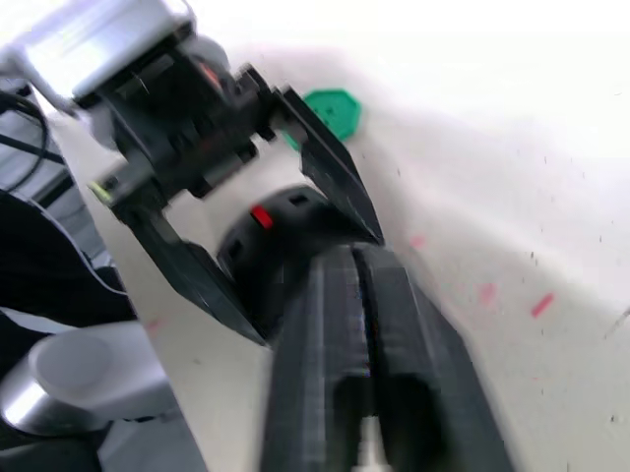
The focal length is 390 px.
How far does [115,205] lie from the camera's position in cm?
13.7

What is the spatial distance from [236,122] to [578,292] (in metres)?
0.143

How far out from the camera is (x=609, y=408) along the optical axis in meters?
0.116

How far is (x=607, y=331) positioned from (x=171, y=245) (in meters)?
0.155

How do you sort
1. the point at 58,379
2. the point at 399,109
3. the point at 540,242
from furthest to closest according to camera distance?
the point at 58,379
the point at 399,109
the point at 540,242

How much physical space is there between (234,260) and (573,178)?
0.480ft

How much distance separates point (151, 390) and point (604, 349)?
354mm

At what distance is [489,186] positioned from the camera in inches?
6.58

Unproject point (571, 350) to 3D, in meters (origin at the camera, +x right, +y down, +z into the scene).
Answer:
(0.087, 0.041, 0.127)

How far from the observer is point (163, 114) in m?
0.136

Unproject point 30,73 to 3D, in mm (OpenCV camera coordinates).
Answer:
(-75, -42, 101)

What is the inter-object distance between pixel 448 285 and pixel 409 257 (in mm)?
19

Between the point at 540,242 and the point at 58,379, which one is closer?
the point at 540,242

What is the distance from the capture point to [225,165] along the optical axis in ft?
0.559

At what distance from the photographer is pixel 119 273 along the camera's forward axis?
0.206m

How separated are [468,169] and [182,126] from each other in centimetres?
12.4

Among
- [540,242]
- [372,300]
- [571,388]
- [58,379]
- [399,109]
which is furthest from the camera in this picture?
[58,379]

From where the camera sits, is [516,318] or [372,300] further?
[516,318]

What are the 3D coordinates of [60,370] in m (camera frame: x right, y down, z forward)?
(-0.212, 0.118, 0.317)

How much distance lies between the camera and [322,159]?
158 mm

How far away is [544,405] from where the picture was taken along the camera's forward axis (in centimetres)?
12.1

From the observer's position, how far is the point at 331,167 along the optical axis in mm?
157

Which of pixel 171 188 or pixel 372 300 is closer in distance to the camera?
pixel 372 300
